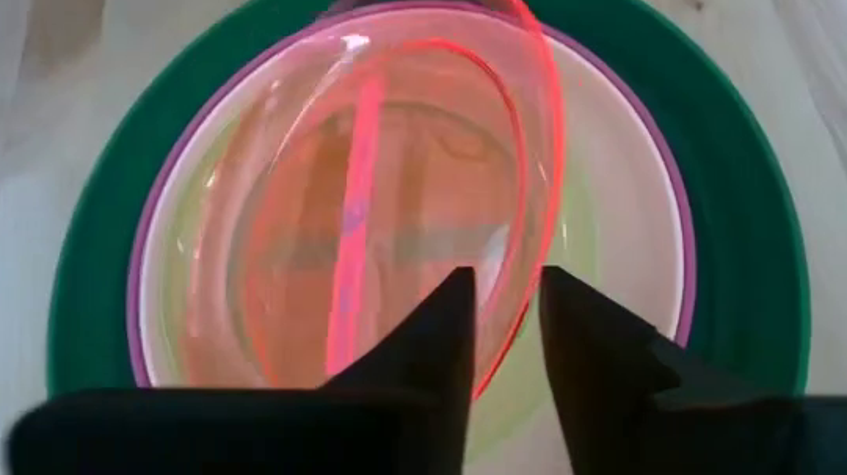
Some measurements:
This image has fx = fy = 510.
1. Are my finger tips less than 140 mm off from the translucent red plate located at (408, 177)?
yes
